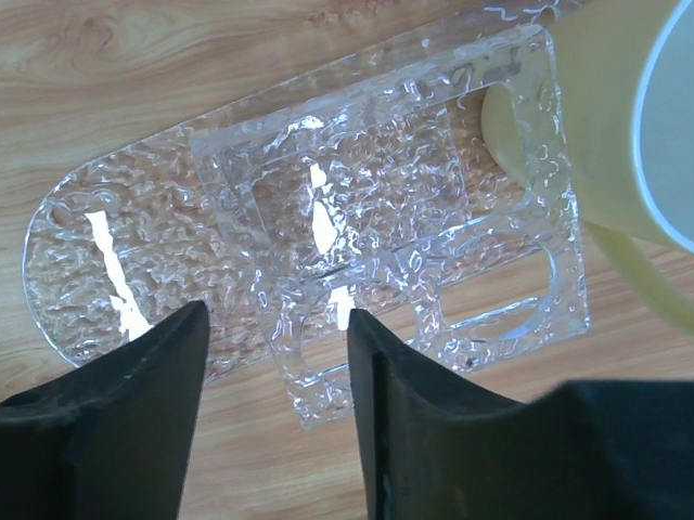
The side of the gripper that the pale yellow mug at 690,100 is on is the right.
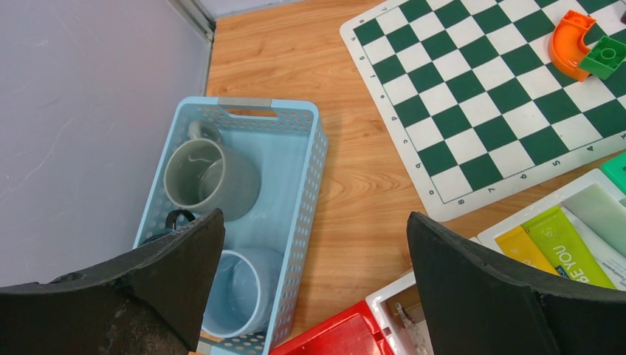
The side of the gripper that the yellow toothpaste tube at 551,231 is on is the right.
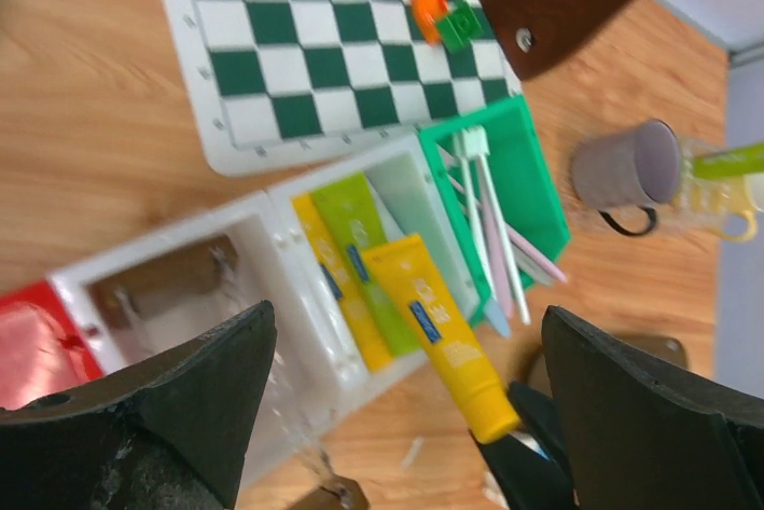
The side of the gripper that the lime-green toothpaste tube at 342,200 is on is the left.
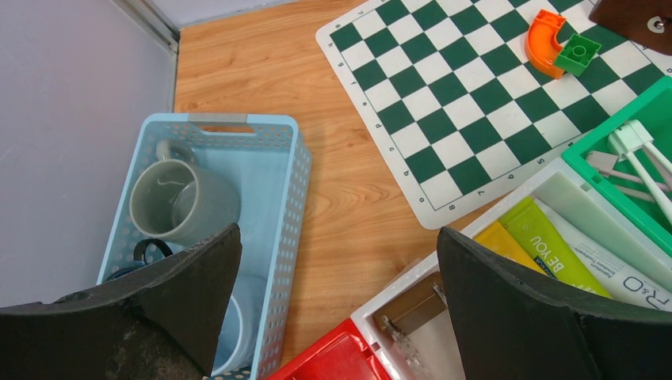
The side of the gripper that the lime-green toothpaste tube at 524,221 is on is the right.
